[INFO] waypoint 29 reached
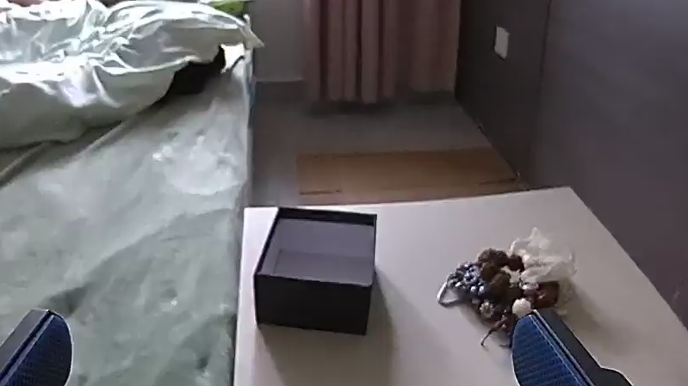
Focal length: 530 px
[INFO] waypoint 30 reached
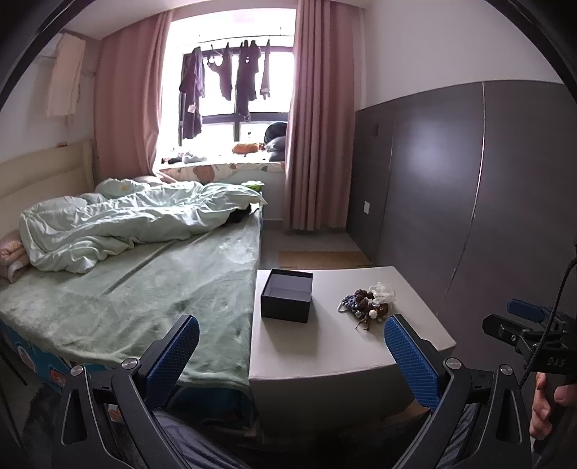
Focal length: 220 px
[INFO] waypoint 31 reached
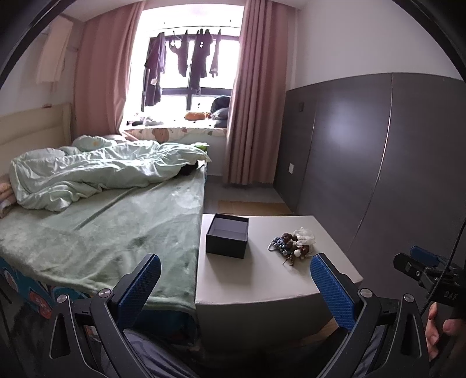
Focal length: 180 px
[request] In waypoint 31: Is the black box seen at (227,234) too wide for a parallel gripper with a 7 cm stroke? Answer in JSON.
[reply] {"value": true}
